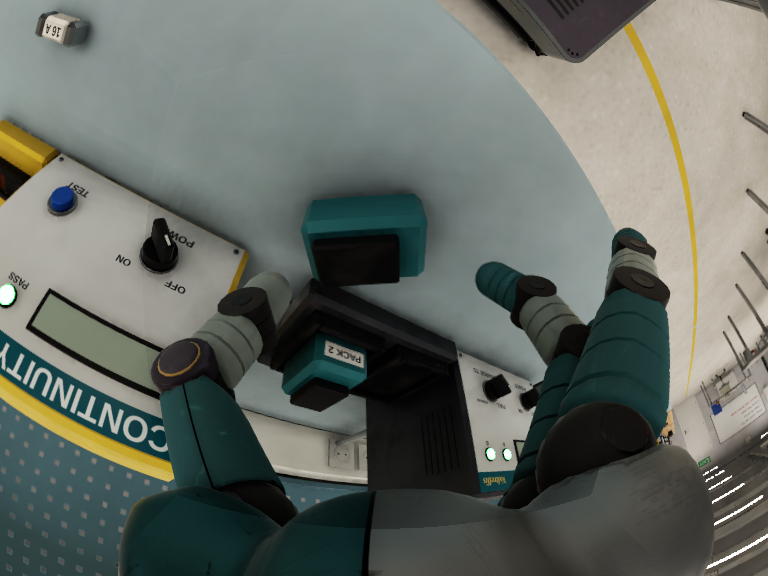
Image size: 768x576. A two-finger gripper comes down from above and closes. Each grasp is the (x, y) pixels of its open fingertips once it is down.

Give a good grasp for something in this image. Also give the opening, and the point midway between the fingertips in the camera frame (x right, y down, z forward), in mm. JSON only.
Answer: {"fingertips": [[61, 49], [73, 3]], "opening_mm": 41, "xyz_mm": [-245, -202, 74]}

